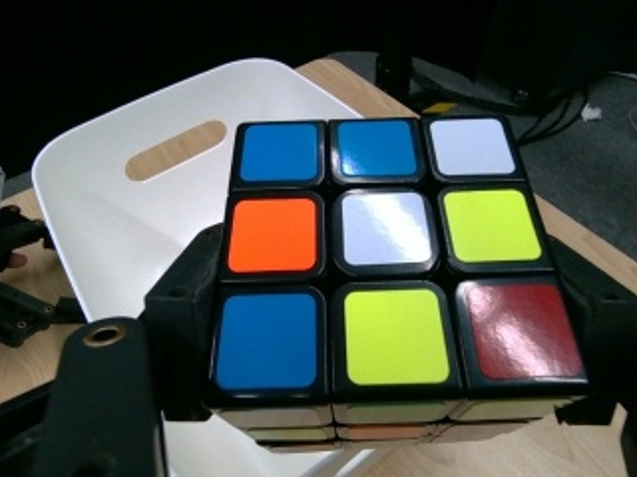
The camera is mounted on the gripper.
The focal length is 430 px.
The bin @ (132,195) to the cube @ (385,263), how far in centimetres? Leave out the unit.
Answer:
31
From this vantage point, how far off is the cube @ (385,263) in centimetres? Leave out the unit.
Answer:
8
I need to know if the bin @ (132,195) is closer than 24 cm to the camera.
Answer:
Nope
Distance, the point at (257,82) to the point at (542,390) in centimetres? Leave out the unit.
Answer:
31
Does the point at (542,390) lie farther from the camera than the point at (401,92)?
Answer:
Nope
Estimate the distance from the camera to the point at (257,82). Measure in centimetres. Leave out the unit.
Answer:
33
what is distance of the point at (586,50) to the camera
Measure in centimetres. Leave out the unit.
Answer:
125
Does the camera see the point at (510,62) at a greater distance than the point at (373,104)?
Answer:
Yep
